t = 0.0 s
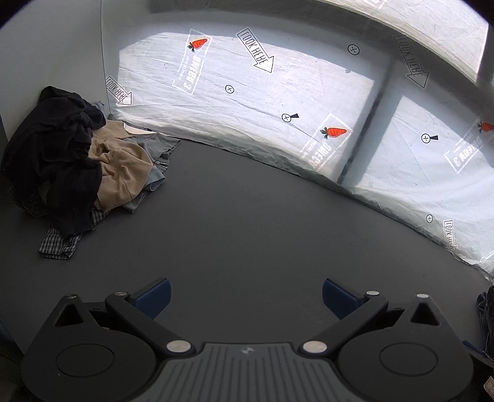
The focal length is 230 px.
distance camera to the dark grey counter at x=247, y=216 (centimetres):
52.8
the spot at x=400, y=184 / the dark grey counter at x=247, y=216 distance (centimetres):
47.4
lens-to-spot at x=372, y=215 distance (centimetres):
62.9
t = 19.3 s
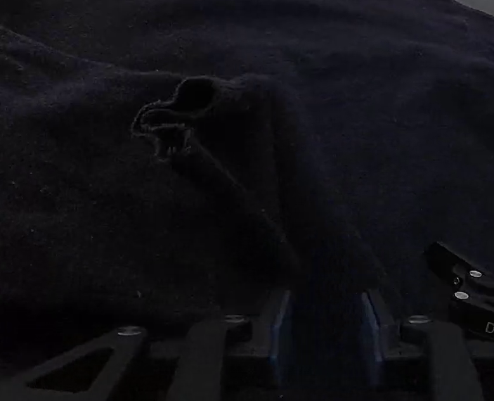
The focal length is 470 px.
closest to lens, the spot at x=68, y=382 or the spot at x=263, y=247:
spot at x=68, y=382
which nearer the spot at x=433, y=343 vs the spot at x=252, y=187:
spot at x=433, y=343
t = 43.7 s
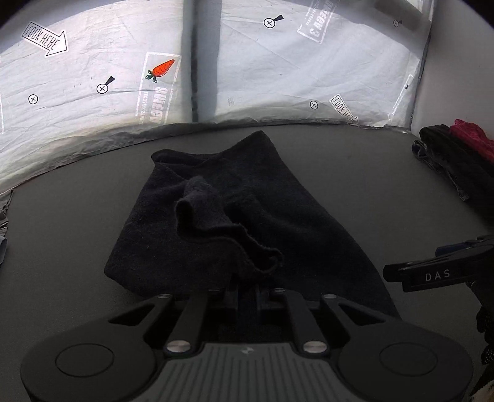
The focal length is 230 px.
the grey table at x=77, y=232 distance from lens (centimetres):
28.9
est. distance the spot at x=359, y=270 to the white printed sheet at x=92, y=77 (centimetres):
59.4
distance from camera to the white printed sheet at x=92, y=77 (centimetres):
34.0
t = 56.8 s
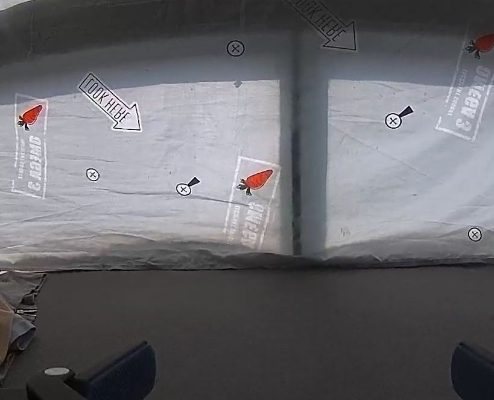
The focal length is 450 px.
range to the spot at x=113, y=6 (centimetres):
74.2
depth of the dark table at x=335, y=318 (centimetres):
68.3
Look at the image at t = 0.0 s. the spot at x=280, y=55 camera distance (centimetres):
47.2
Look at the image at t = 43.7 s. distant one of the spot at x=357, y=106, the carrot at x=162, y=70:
spot at x=357, y=106
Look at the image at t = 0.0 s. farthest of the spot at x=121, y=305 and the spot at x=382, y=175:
spot at x=382, y=175
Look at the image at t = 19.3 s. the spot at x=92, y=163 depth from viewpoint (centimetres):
24.0
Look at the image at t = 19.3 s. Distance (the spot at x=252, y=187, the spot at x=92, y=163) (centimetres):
8.6
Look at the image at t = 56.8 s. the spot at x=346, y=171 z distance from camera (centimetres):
79.6
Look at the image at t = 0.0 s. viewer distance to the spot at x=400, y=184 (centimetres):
57.6
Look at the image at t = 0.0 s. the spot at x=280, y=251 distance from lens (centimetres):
47.6
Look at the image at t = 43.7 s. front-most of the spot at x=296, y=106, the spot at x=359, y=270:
spot at x=359, y=270
